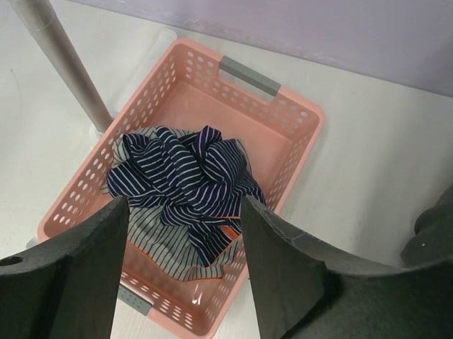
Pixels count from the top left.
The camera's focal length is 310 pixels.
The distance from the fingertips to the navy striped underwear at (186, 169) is 5.5 inches.
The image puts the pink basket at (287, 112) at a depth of 15.6 inches.
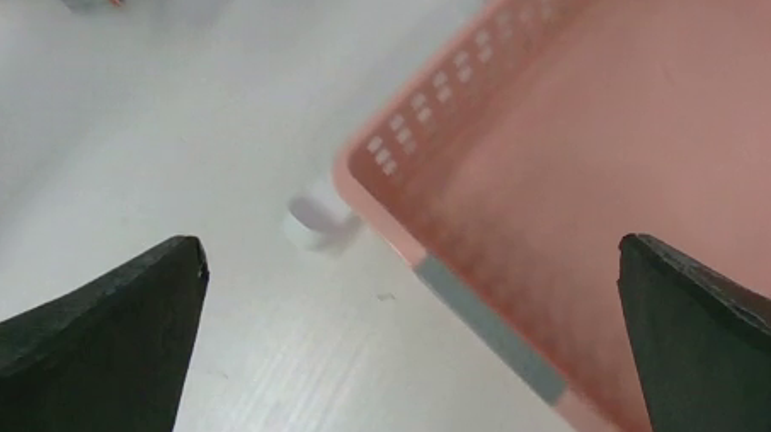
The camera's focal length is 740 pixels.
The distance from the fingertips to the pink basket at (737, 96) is 12.3 inches.
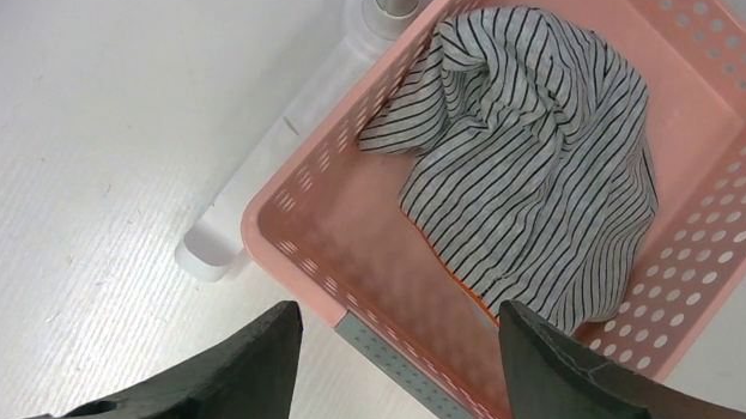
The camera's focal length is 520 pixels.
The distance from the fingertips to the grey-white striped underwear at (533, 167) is 5.8 inches.
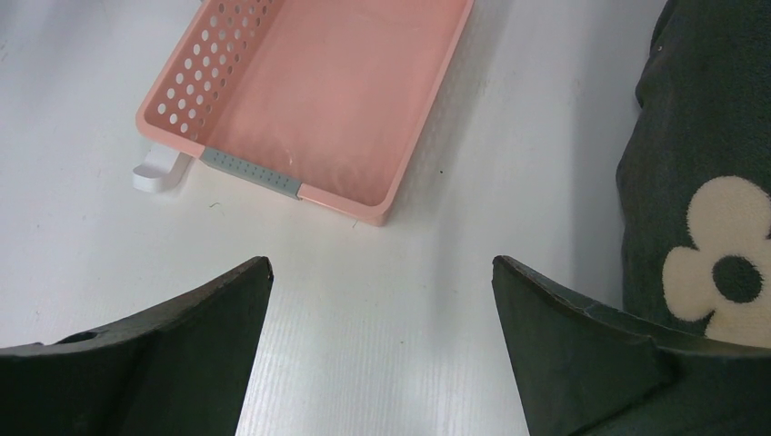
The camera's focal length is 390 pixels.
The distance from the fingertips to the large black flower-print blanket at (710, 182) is 7.2 inches.
